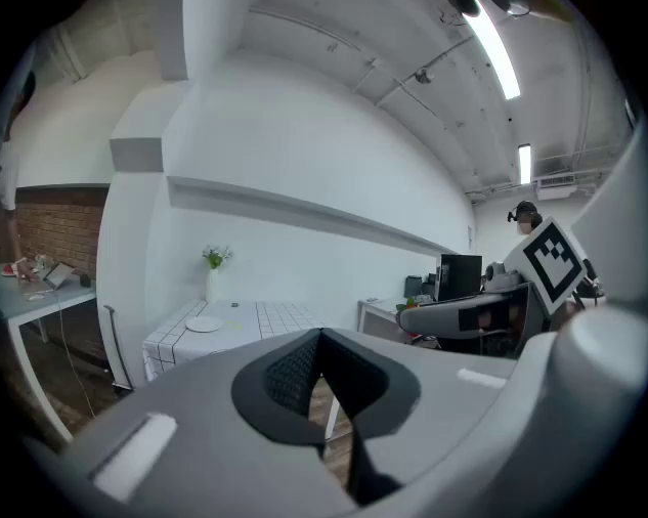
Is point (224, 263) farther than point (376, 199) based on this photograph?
No

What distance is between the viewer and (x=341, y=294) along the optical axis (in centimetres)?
130.8

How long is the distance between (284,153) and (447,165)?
2.721 metres

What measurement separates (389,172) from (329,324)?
4.783 ft

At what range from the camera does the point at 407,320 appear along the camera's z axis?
140 millimetres

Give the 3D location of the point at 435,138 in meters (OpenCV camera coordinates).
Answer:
(1.546, -1.660, 1.525)

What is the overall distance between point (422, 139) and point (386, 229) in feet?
5.176

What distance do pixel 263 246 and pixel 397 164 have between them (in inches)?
61.49

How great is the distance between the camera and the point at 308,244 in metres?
1.156

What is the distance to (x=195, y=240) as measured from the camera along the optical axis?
0.812 m

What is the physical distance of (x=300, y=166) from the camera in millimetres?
941

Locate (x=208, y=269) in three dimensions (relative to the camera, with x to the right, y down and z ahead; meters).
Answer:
(-0.742, 0.072, 0.857)

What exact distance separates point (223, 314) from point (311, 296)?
651 millimetres

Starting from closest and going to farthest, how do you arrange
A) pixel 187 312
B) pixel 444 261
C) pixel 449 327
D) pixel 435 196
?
pixel 449 327 → pixel 187 312 → pixel 444 261 → pixel 435 196

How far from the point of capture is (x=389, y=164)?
4.396 ft

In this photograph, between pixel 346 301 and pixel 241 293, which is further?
pixel 346 301

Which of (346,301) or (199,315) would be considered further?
(346,301)

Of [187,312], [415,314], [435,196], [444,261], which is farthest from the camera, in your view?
[435,196]

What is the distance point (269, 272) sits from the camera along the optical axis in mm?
1038

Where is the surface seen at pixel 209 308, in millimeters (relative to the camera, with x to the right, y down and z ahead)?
(-625, 274, 712)

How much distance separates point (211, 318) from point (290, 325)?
0.368m

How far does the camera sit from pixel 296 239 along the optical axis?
111.2 cm

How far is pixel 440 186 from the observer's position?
6.169 ft
